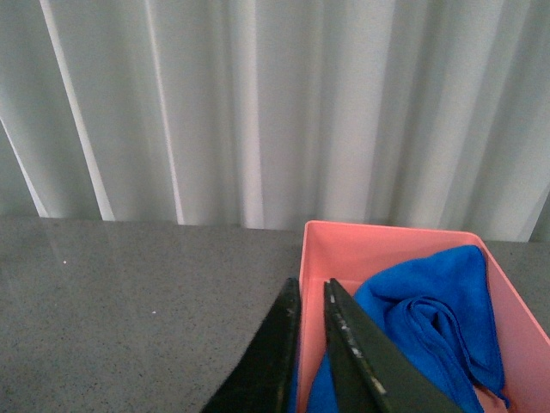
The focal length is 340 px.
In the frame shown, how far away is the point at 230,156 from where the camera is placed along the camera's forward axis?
66.3 centimetres

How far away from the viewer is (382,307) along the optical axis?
424mm

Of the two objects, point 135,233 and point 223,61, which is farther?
point 135,233

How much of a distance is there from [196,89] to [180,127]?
0.07 m

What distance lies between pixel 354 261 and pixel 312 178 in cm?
20.7

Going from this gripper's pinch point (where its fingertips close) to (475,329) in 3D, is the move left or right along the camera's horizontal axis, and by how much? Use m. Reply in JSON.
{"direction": "right", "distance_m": 0.226}

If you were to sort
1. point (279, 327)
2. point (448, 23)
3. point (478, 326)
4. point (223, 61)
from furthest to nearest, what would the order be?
point (223, 61) → point (448, 23) → point (478, 326) → point (279, 327)

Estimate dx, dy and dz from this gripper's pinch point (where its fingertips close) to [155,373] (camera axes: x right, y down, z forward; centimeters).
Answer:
(-15.1, 17.2, 30.4)

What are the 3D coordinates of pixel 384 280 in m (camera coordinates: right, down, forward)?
(0.138, 0.089, 0.431)

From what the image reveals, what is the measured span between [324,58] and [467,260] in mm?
372

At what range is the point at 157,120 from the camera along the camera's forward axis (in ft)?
2.02

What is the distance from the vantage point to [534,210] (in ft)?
1.99

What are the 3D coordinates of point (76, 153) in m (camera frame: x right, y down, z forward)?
(-0.388, -0.112, 0.665)

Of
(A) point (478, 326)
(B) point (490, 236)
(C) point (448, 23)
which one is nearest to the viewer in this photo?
(A) point (478, 326)

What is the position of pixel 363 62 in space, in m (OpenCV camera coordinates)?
(0.134, -0.226, 0.520)

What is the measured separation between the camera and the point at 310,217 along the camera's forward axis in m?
0.72

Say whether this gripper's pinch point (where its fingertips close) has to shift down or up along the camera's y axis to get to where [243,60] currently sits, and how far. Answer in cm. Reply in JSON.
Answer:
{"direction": "up", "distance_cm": 25.9}

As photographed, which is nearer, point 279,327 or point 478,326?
point 279,327

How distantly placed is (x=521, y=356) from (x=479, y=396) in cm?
6.2

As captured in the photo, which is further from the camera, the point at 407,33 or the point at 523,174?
the point at 523,174

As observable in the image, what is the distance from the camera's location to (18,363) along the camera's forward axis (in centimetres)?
41.8

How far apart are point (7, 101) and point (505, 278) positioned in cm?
81.3

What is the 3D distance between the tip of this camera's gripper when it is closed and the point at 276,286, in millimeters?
444

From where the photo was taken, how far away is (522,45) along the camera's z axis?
0.51 metres

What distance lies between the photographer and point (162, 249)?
0.62 m

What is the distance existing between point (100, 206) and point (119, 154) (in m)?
0.12

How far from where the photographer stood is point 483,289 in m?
0.42
